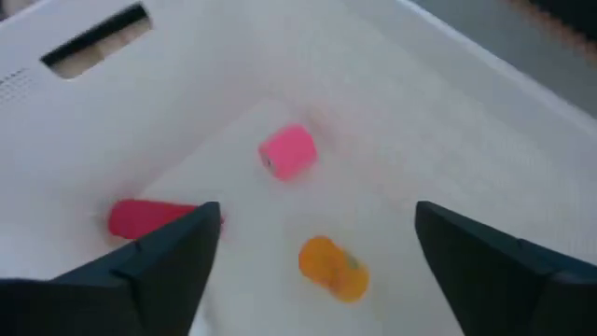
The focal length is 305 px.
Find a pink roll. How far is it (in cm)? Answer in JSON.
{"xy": [287, 153], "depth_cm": 33.8}
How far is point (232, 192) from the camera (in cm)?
36.4
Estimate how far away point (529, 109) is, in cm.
16.3
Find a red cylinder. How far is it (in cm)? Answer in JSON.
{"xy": [145, 218], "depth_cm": 33.4}
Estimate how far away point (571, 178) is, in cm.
16.8
